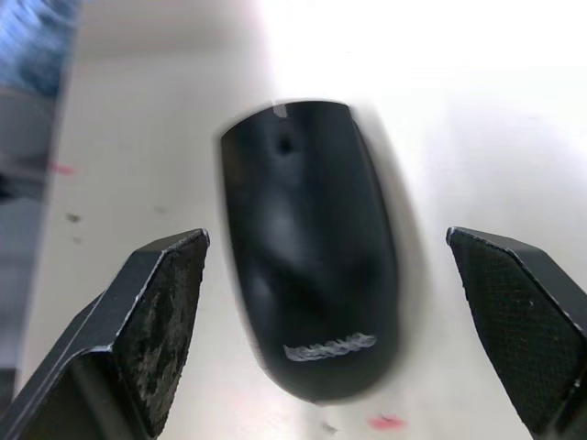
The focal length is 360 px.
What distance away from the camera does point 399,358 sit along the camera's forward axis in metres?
0.132

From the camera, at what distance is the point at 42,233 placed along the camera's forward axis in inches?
5.88

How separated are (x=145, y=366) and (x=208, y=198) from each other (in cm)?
9.9

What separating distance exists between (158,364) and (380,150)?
0.425 feet

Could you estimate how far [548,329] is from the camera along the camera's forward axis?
63mm

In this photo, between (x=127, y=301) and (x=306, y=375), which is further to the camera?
(x=306, y=375)

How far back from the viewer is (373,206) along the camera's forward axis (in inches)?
5.23

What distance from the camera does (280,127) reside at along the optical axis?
13.8cm

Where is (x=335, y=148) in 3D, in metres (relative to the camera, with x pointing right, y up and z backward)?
(0.017, 0.027, -0.136)

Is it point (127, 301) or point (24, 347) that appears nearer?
point (127, 301)

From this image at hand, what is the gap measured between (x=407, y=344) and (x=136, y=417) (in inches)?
4.00

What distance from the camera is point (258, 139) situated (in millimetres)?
138

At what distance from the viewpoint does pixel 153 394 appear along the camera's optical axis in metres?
0.065

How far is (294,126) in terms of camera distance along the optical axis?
13.8 cm

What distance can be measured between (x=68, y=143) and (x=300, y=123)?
0.110 metres

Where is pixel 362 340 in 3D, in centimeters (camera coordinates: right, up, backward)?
(2.3, -3.9, -11.7)

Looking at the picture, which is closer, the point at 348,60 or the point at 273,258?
the point at 273,258
